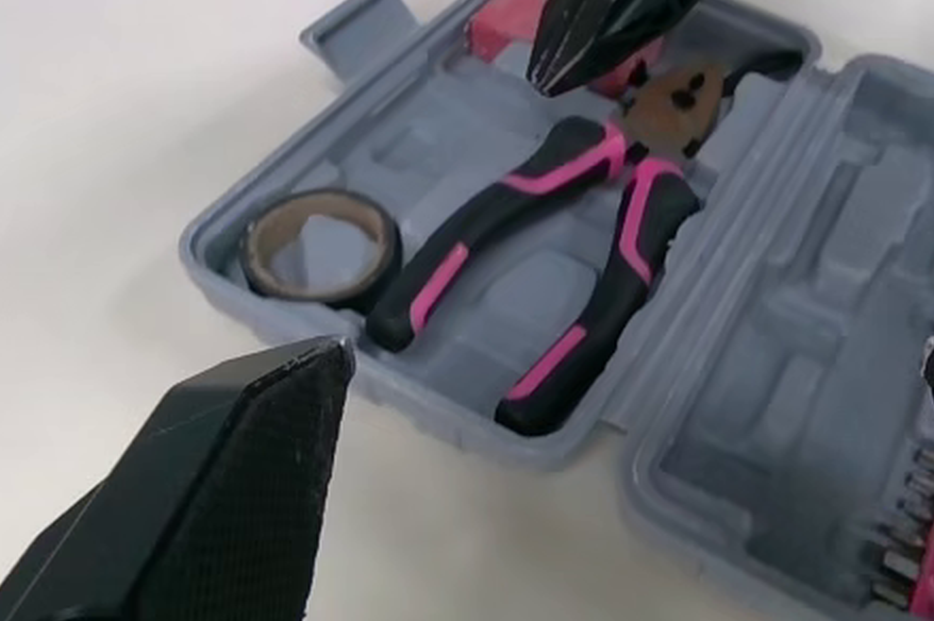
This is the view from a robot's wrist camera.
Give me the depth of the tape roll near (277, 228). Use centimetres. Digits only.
23.9
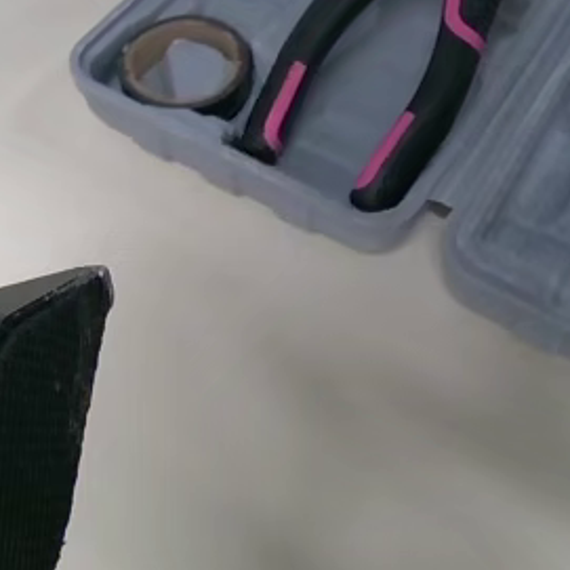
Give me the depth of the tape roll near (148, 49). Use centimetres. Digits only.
27.2
